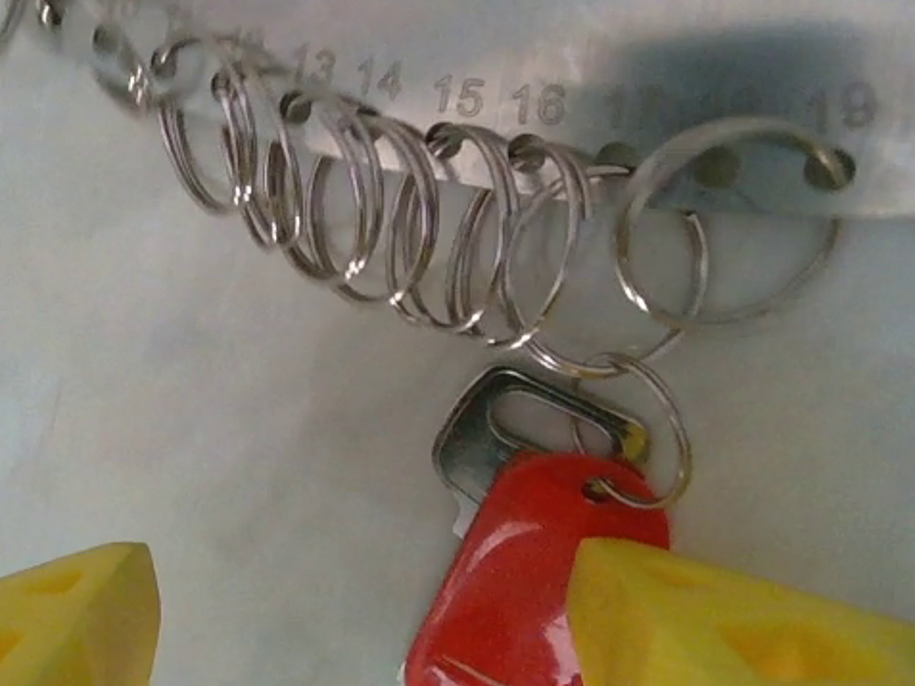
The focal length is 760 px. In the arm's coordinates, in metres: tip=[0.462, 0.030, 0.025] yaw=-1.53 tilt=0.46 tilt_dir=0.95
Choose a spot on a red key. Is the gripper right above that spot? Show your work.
Red key: pixel (490, 671)
Where the gripper would land: (397, 532)
Gap right in the picture ≈ 0.014 m
Gap up in the picture ≈ -0.015 m
Picture right, in the arm's axes = (cos(yaw), sin(yaw)) = (cos(-1.53), sin(-1.53)) = (0.041, -0.999)
Picture up, in the arm's axes = (-sin(yaw), cos(yaw)) = (0.999, 0.041)
Move = gap right · picture right + gap up · picture up = 0.014 · (0.041, -0.999) + (-0.015) · (0.999, 0.041) = (-0.014, -0.015) m
Goal = tip + move = (0.462, 0.030) + (-0.014, -0.015) = (0.448, 0.015) m
Distance to move = √((-0.014)² + (-0.015)²) = 0.021 m
Lined up (within 0.02 m)? 0.021 ≥ 0.02, so no
